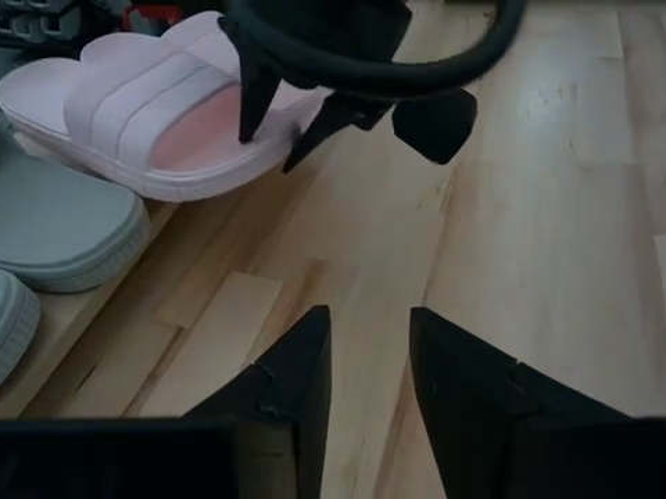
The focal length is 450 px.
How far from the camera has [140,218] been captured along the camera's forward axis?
0.931ft

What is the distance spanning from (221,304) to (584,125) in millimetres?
350

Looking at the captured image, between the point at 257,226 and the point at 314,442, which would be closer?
the point at 314,442

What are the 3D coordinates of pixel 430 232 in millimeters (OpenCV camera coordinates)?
(71, -13, 329)

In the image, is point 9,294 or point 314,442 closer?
point 314,442

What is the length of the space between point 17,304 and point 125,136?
0.370 feet

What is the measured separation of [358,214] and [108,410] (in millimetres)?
213

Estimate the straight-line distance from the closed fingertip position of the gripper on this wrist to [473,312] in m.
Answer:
0.187

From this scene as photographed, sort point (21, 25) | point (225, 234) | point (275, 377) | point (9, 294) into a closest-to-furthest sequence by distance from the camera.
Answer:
point (275, 377) → point (9, 294) → point (225, 234) → point (21, 25)

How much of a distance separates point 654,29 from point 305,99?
1.488ft

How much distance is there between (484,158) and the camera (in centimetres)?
38.3

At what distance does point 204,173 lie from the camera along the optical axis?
0.889ft

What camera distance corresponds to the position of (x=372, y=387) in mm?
251

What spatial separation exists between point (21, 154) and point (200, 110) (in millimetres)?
146

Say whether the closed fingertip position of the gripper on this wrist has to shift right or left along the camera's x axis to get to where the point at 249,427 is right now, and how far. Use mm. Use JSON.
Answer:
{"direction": "left", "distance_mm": 17}

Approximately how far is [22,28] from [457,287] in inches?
140.77

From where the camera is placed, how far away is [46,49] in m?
2.943

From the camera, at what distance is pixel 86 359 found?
0.280m

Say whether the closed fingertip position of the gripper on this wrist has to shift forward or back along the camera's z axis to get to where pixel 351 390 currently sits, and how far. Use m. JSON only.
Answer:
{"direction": "forward", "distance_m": 0.141}

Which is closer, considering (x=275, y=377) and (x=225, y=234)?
(x=275, y=377)

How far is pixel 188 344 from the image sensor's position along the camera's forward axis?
0.282 meters

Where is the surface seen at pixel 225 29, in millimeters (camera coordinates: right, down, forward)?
(-62, -126, 257)

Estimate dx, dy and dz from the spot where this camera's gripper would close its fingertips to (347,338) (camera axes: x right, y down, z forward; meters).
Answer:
(-0.001, 0.034, 0.165)

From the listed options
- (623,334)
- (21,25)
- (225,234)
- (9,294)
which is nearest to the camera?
(9,294)

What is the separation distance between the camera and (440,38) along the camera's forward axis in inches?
21.87

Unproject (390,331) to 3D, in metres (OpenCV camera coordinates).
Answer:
(0.035, 0.050, 0.274)

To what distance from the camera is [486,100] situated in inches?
17.53
